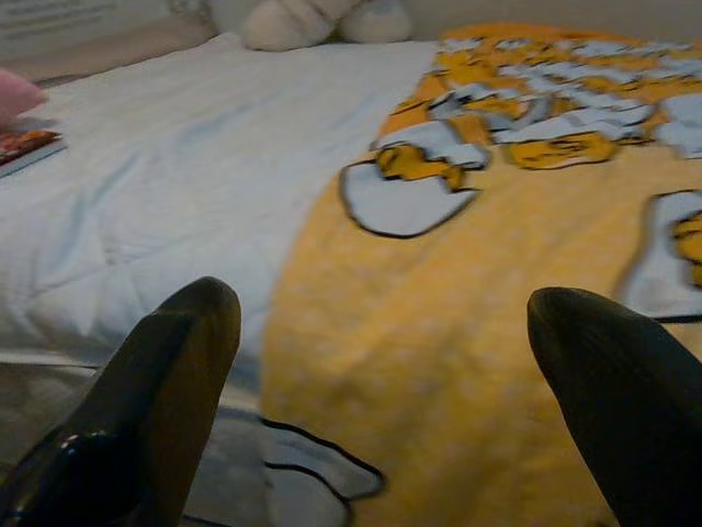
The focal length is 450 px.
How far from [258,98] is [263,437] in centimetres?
63.5

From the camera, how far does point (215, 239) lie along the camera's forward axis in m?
0.411

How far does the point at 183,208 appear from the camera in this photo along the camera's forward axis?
1.510 ft

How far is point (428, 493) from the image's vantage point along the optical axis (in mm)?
299

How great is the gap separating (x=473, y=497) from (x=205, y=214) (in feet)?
1.115

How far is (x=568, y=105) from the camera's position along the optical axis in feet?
2.109

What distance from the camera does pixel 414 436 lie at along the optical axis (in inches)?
11.60

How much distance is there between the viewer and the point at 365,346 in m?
0.307

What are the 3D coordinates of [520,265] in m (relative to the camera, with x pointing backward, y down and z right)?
(-0.313, 0.003, 0.121)

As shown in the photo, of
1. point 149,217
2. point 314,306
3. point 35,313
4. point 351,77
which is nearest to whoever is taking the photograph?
point 314,306

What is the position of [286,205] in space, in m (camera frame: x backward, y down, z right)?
(-0.452, -0.055, -0.063)

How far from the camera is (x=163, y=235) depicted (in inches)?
16.71

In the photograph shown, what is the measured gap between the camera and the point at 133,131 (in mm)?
670

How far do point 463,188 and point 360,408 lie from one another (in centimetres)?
22.4

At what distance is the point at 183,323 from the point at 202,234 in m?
0.362

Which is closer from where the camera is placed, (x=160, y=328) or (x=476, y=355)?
(x=160, y=328)

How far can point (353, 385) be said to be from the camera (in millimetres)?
304

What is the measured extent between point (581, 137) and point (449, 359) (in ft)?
1.231

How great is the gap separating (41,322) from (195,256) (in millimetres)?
141

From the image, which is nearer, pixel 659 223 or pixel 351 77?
pixel 659 223

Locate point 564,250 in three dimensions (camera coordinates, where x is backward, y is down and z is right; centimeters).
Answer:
(-31.0, -0.7, 15.1)

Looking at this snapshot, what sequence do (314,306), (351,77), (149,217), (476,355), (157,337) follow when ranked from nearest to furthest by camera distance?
(157,337), (476,355), (314,306), (149,217), (351,77)

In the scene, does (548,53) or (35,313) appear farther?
(548,53)
